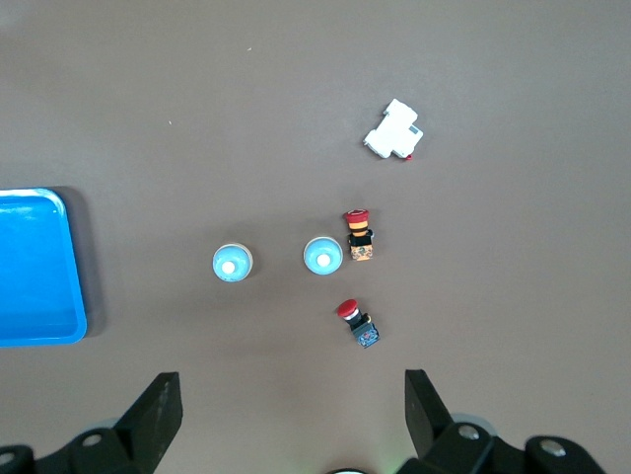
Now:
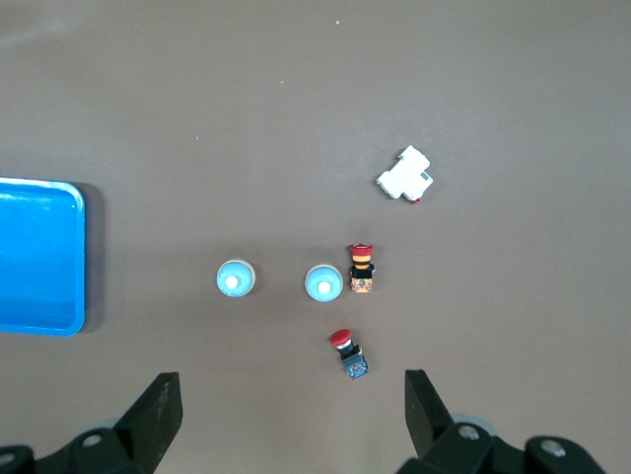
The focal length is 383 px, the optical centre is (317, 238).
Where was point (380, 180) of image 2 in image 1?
[367, 140]
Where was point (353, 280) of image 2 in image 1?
[353, 249]
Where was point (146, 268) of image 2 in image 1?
[140, 264]
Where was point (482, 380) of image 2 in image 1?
[497, 332]
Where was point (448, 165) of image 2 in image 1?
[437, 115]
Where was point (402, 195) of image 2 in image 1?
[392, 153]
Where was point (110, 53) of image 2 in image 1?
[63, 43]
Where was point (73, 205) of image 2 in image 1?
[54, 211]
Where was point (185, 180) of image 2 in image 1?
[165, 168]
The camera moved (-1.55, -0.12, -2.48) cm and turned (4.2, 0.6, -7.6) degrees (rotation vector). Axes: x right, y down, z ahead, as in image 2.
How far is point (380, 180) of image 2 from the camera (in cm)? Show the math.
In image 1: (367, 140)
Lens distortion: small
With the camera's turn undone = (367, 140) rotated by (-4.2, -0.6, 7.6) degrees = (373, 176)
Parallax in x = 373 − 380 = -7 px, too small to triangulate
Depth by eye ≈ 60.3 cm
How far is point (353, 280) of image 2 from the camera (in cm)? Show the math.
In image 1: (353, 249)
Lens distortion: small
With the camera's turn undone = (353, 249) rotated by (-4.2, -0.6, 7.6) degrees = (346, 282)
Parallax in x = 346 − 353 = -7 px, too small to triangulate
Depth by eye ≈ 63.1 cm
